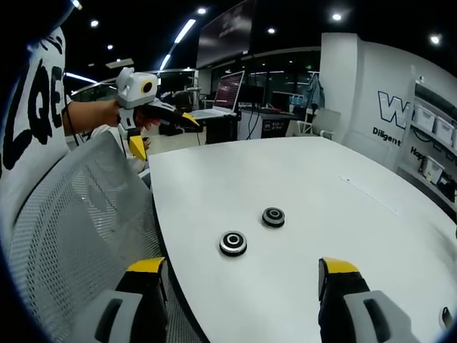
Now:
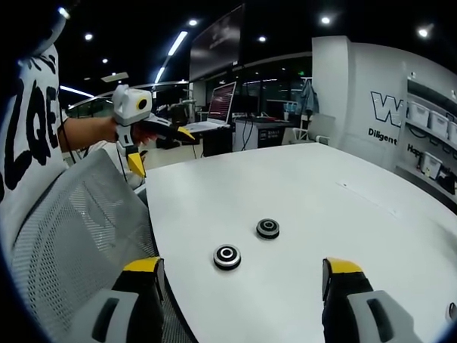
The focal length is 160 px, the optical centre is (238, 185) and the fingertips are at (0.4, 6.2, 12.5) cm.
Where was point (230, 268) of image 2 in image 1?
[237, 255]
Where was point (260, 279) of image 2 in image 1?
[265, 268]
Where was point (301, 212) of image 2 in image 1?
[305, 203]
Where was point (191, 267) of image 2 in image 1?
[196, 254]
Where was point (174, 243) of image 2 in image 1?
[179, 230]
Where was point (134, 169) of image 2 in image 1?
[137, 154]
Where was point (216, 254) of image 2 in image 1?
[222, 241]
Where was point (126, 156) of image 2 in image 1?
[128, 139]
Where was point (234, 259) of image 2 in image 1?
[240, 246]
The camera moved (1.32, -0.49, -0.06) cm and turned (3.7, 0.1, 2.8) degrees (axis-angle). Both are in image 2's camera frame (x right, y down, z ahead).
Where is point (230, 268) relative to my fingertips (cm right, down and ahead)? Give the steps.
Match in image 1: (237, 255)
Lens distortion: small
With the camera's turn undone = (237, 255) rotated by (-3.7, -0.1, -2.8) degrees = (240, 268)
Parallax in x = 240 - 230 = 10 px
Pixels from centre = 240 - 238 = 2 px
Depth = (focal length · move right - pixels from centre · move ahead) / parallax = (160 · 1.32 - 2 · (-0.06)) / 10 = (211.2 - (-0.12)) / 10 = 211.32 / 10 = 21.1 cm
Right of the camera ≈ -1.1 cm
Down from the camera ≈ 12.1 cm
From the fingertips = (right, down, depth) - fingertips = (-1.1, 12.1, 21.1) - (0.4, 6.2, 12.5) = (-1.5, 5.9, 8.6) cm
Between the fingers? no
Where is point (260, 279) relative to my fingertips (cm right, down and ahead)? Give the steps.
Match in image 1: (265, 268)
Lens distortion: significant, but it mostly cancels in the depth
With the camera's turn undone = (265, 268) rotated by (-3.7, -0.1, -2.8) degrees = (270, 280)
Parallax in x = 270 - 260 = 10 px
Pixels from centre = 270 - 238 = 32 px
Depth = (focal length · move right - pixels from centre · move ahead) / parallax = (160 · 1.32 - 32 · (-0.06)) / 10 = (211.2 - (-1.92)) / 10 = 213.12 / 10 = 21.3 cm
Right of the camera ≈ 3.3 cm
Down from the camera ≈ 14.4 cm
From the fingertips = (right, down, depth) - fingertips = (3.3, 14.4, 21.3) - (0.4, 6.2, 12.5) = (2.9, 8.2, 8.8) cm
Between the fingers? no
